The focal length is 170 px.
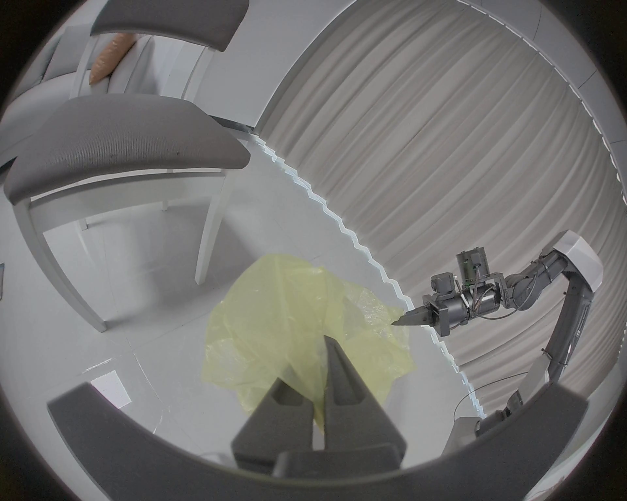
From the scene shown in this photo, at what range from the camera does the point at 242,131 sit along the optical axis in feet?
5.444

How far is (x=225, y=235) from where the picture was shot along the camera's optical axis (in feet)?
2.189

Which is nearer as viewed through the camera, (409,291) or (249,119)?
(409,291)

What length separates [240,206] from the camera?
0.845 m

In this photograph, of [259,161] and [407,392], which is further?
[259,161]

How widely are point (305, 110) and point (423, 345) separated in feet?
7.530

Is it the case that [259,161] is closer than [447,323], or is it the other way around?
[447,323]

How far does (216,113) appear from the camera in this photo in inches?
49.59

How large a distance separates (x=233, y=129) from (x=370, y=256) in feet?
6.535

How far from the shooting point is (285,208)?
1.106 metres

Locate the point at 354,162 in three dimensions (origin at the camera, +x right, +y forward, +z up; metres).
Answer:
(0.333, 1.318, 0.760)

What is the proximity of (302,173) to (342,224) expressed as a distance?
637 mm

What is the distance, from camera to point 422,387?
0.757 meters

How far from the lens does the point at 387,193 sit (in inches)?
48.10

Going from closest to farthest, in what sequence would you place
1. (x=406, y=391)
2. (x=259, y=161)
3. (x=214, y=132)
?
1. (x=214, y=132)
2. (x=406, y=391)
3. (x=259, y=161)

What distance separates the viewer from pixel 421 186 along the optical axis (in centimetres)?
107.0

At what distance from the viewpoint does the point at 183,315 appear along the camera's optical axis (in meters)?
0.392

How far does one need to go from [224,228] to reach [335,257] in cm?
68.4

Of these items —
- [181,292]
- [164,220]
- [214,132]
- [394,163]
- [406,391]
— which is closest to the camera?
[214,132]

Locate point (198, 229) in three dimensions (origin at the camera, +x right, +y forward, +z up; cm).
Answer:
(-47.0, 59.9, 8.9)

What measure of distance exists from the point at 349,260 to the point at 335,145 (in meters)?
1.030

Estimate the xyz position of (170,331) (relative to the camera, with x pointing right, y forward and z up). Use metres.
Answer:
(-0.391, 0.342, -0.216)

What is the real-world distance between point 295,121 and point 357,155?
76.3 cm
